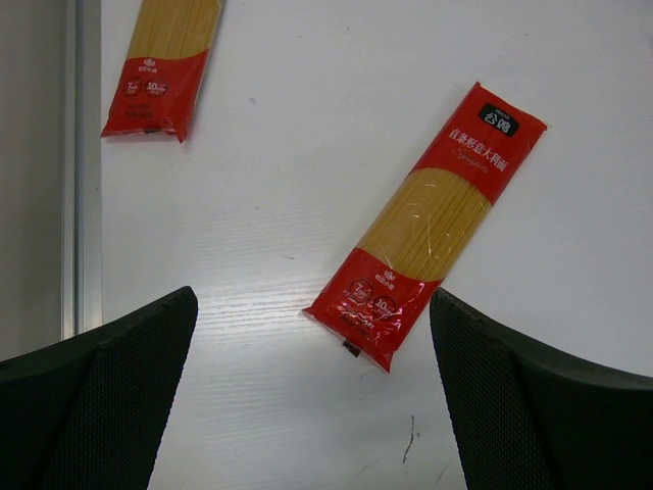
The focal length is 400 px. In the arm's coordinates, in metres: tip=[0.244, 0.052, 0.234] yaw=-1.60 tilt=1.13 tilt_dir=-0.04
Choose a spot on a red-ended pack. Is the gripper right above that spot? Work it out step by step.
Red-ended pack: at (370, 303)
Going straight down, the gripper lands at: (314, 326)
Gap right in the image ≈ 0.048 m
Gap up in the image ≈ 0.018 m
Image right, in the arm's axes = (cos(yaw), sin(yaw)) = (cos(-1.60), sin(-1.60)) = (-0.029, -1.000)
Image up, in the arm's axes = (-sin(yaw), cos(yaw)) = (1.000, -0.029)
Move = gap right × image right + gap up × image up = 0.048 × (-0.029, -1.000) + 0.018 × (1.000, -0.029) = (0.017, -0.049) m
Goal = tip + move = (0.244, 0.052) + (0.017, -0.049) = (0.261, 0.003) m
Distance to move = √(0.017² + (-0.049)²) = 0.052 m
Lined up (within 0.02 m)? 0.052 ≥ 0.02, so no
